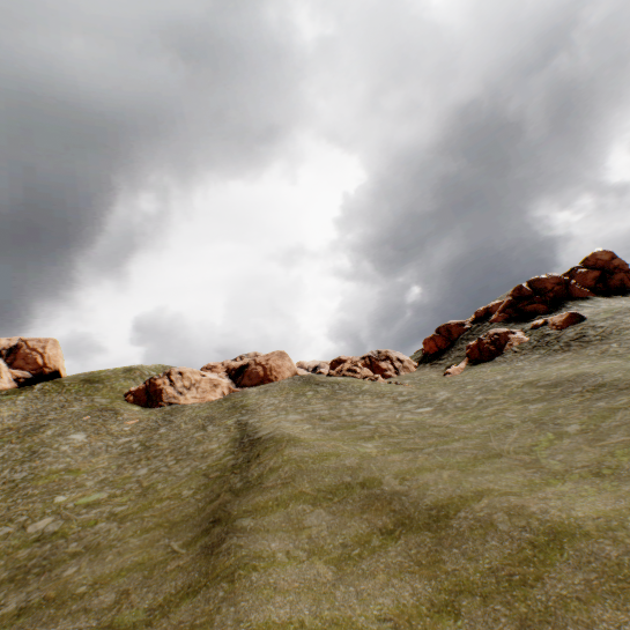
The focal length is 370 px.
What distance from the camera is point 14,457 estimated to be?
3178 centimetres

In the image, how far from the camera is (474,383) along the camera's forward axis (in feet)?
108

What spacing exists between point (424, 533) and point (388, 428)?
1209cm

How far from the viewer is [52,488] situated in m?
24.9

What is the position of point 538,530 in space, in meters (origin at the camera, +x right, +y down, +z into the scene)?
(5.90, 5.72, 9.80)

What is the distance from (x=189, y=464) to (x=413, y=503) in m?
17.0

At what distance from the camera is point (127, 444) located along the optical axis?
33.8 m

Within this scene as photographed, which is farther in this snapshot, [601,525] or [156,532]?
[156,532]

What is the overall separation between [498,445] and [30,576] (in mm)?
20702

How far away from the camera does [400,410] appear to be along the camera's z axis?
2841 cm

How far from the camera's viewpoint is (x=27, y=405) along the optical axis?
5301 cm

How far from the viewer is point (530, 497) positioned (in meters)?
11.4

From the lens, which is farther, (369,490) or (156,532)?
(156,532)

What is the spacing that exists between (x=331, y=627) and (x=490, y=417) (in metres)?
17.0

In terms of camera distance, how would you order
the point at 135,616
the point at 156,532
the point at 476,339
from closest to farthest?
the point at 135,616
the point at 156,532
the point at 476,339

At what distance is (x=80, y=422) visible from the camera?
41316 mm

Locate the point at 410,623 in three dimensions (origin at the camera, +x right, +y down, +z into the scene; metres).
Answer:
(2.13, 6.89, 8.18)

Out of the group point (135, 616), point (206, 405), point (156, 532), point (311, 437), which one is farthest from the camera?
point (206, 405)

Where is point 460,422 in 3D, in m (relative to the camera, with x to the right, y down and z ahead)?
(8.85, 6.61, 22.55)

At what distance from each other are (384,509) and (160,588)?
7.62m

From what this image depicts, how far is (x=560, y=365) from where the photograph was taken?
29.1 meters

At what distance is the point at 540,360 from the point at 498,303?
1987 cm

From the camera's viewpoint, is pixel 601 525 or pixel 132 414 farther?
pixel 132 414
